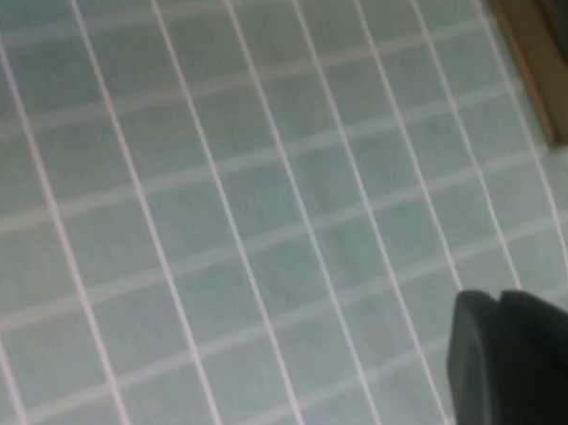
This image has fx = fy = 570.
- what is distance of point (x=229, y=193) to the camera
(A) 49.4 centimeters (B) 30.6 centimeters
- B
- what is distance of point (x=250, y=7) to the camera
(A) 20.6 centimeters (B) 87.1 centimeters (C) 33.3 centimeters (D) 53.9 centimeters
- C
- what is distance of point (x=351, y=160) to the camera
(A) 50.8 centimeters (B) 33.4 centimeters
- B
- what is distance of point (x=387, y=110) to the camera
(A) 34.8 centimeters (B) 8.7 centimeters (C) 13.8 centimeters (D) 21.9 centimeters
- A
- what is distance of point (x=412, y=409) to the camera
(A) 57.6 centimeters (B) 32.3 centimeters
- B
